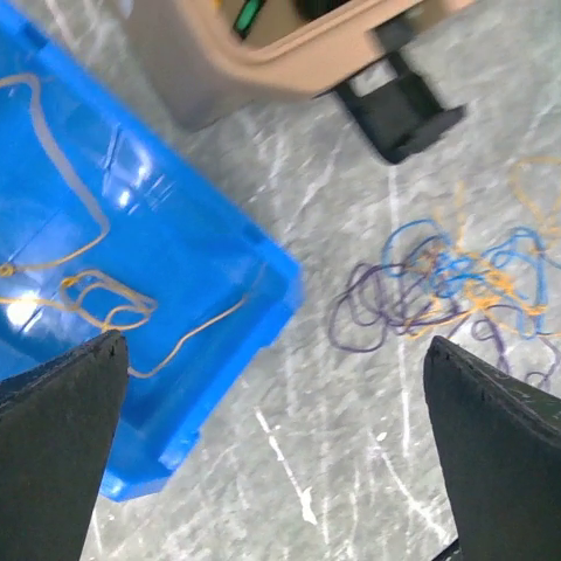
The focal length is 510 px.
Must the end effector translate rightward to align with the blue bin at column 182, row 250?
Nope.

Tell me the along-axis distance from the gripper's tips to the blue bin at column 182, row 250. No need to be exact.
16 cm.

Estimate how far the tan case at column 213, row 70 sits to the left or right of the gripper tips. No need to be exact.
3 cm to the left.

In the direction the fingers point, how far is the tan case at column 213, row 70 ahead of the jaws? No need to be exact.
11 cm.

